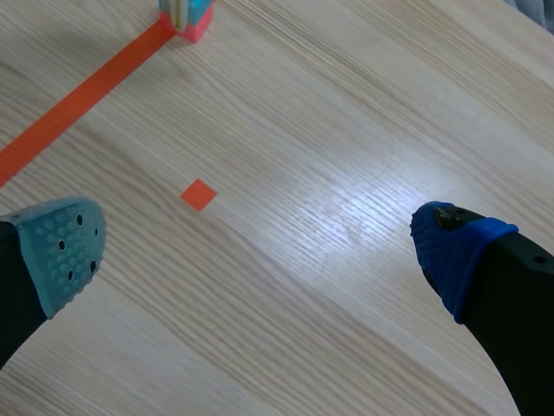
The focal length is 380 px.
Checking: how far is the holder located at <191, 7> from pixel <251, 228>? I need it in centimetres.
17.7

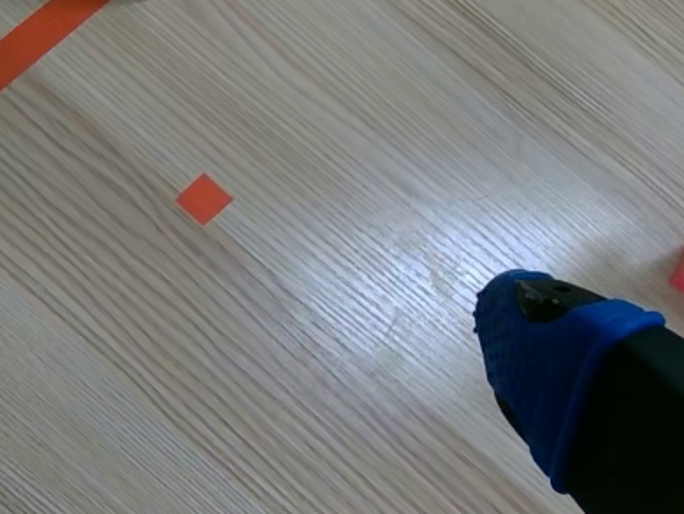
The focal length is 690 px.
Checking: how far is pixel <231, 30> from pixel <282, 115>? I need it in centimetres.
5.3

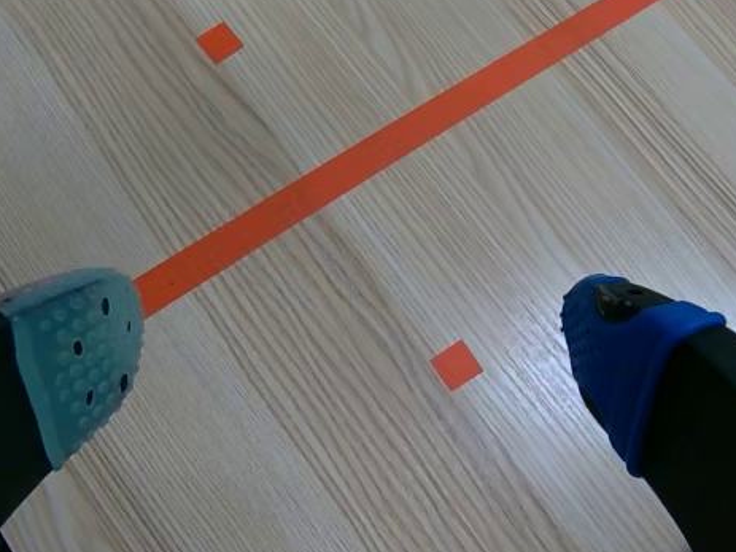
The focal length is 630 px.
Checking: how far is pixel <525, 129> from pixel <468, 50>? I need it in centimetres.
5.9

